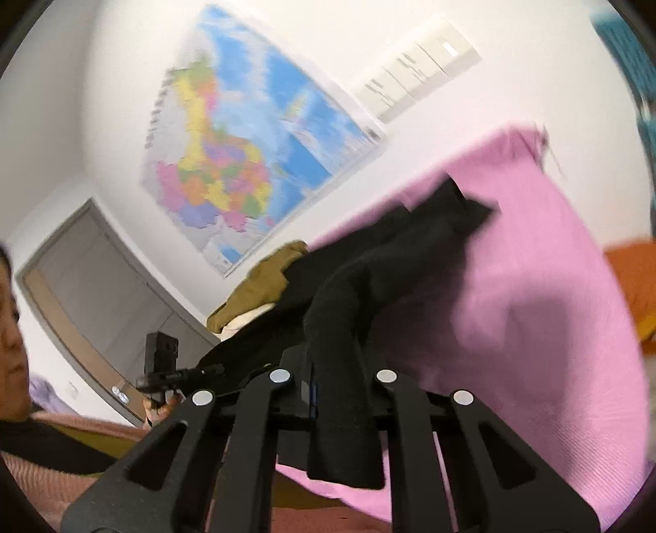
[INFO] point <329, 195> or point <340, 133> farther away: point <329, 195>
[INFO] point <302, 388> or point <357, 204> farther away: point <357, 204>
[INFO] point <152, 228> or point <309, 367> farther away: point <152, 228>
